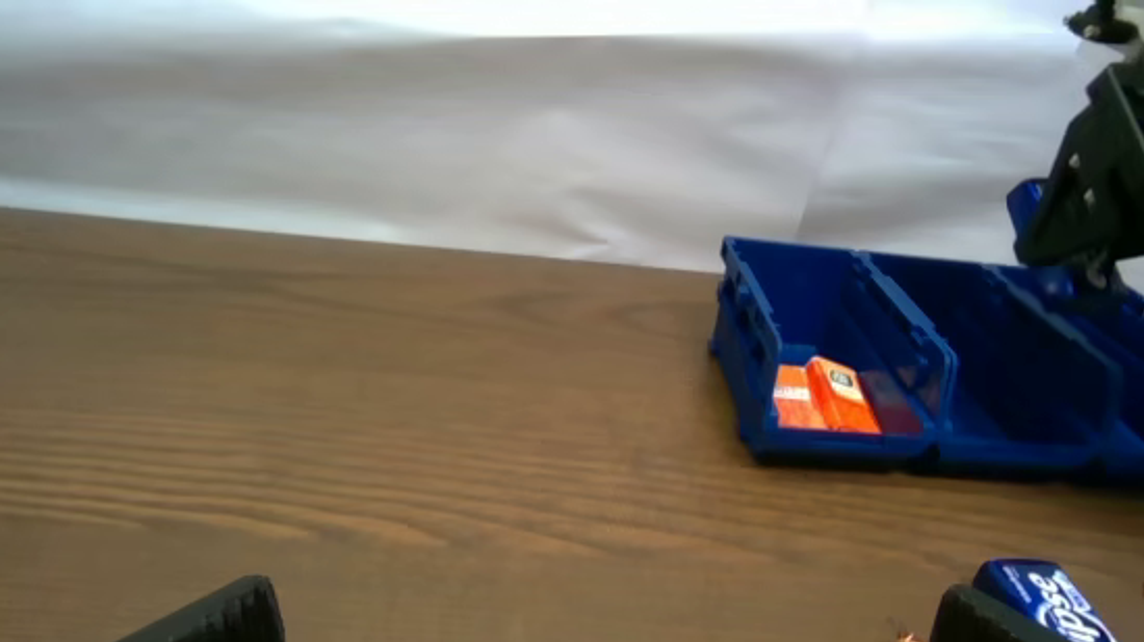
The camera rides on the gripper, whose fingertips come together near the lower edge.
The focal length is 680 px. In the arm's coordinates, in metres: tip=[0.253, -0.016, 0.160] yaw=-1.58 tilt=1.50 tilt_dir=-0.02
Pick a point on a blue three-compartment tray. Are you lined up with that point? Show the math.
Blue three-compartment tray: at (1024, 449)
Spot straight below the gripper: below the picture
Offset right in the picture ≈ 0.250 m
Offset up in the picture ≈ 0.262 m
Picture right, in the arm's axes = (cos(yaw), sin(yaw)) = (cos(-1.58), sin(-1.58)) = (-0.009, -1.000)
Picture up, in the arm's axes = (-sin(yaw), cos(yaw)) = (1.000, -0.009)
Move = offset right × picture right + offset up × picture up = 0.250 × (-0.009, -1.000) + 0.262 × (1.000, -0.009) = (0.260, -0.252) m
Target = tip + move = (0.253, -0.016) + (0.260, -0.252) = (0.513, -0.268) m
Distance to move = √(0.260² + (-0.252)²) = 0.362 m
Lined up (within 0.02 m)? 0.362 ≥ 0.02, so no
